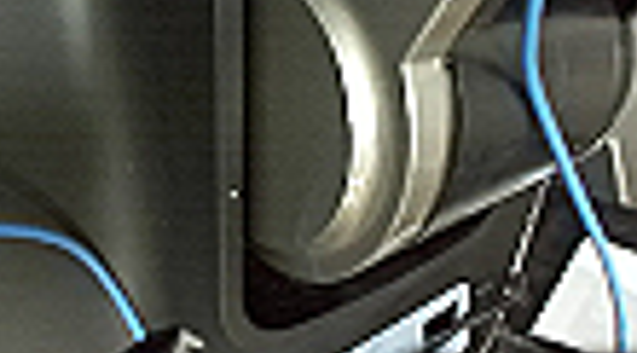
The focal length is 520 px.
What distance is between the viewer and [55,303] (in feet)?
0.574

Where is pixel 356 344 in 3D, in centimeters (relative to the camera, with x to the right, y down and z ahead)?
(2.0, 9.6, 30.7)

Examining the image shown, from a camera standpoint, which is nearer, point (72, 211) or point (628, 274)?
point (72, 211)

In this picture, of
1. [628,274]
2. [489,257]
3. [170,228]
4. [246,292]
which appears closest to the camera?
[170,228]

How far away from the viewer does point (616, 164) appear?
1769 mm

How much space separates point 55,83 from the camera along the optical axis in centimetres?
16.0

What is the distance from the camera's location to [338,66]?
0.145m

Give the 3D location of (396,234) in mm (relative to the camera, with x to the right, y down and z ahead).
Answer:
(23, 17, 162)

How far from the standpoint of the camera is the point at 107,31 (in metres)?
0.165

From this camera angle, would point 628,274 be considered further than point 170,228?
Yes

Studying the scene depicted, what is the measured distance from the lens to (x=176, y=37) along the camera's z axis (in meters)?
0.163

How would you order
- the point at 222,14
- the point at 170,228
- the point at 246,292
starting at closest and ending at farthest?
1. the point at 222,14
2. the point at 170,228
3. the point at 246,292

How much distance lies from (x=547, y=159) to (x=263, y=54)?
0.392ft

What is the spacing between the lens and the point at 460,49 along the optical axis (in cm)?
15.4

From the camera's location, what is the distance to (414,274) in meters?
0.291

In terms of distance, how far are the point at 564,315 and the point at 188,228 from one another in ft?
2.745

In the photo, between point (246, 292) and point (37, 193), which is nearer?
point (37, 193)

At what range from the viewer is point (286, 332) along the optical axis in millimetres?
228

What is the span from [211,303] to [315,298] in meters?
0.065

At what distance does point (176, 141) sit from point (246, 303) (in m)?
0.085

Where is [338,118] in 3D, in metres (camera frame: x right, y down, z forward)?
(0.005, -0.017, 0.150)

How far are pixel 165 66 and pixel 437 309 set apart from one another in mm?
262

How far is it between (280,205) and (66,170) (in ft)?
0.245
